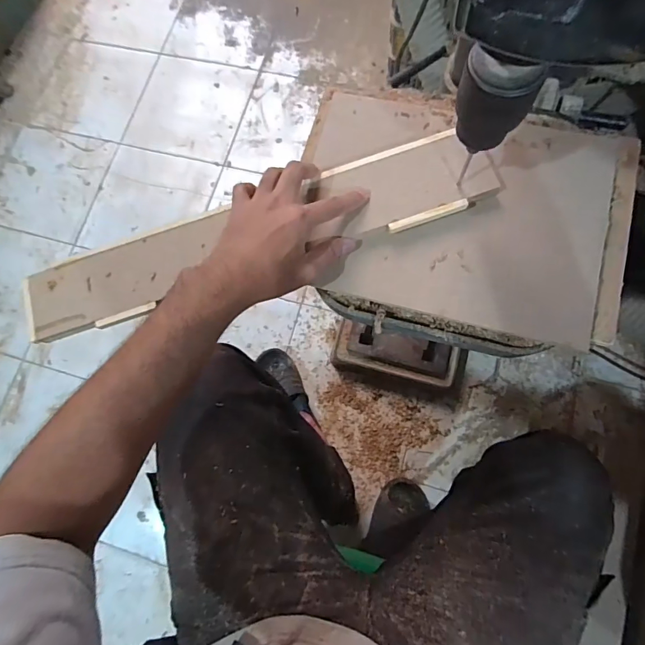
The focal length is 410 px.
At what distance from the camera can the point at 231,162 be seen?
104.5 cm

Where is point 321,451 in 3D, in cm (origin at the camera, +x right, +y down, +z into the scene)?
(-0.1, 20.5, 64.8)

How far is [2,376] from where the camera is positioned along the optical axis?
0.94 m

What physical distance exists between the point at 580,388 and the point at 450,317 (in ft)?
2.11

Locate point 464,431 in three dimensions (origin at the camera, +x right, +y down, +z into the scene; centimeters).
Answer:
(29.1, 22.4, 83.7)

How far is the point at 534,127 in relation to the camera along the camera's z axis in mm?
403

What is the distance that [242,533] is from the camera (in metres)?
0.43

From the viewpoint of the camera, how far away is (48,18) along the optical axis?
1241 mm

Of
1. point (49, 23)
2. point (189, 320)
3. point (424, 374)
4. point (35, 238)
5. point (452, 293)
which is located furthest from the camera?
point (49, 23)

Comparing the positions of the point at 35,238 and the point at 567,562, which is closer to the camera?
the point at 567,562

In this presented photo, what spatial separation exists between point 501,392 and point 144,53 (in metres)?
1.30

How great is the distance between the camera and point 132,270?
0.39 metres

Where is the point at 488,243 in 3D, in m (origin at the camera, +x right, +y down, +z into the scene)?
(0.150, -0.072, 0.368)

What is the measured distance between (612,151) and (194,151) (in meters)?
0.95

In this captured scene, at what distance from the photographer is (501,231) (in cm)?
36.9

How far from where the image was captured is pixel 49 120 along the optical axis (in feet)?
3.73

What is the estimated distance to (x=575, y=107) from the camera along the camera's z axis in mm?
497

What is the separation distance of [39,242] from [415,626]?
45.40 inches

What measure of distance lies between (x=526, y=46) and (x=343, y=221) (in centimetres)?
24.7

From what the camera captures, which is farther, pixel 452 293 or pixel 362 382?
pixel 362 382

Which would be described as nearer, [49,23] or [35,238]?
[35,238]

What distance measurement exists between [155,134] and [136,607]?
110.3cm

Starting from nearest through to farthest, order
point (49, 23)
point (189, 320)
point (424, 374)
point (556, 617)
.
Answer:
point (189, 320), point (556, 617), point (424, 374), point (49, 23)
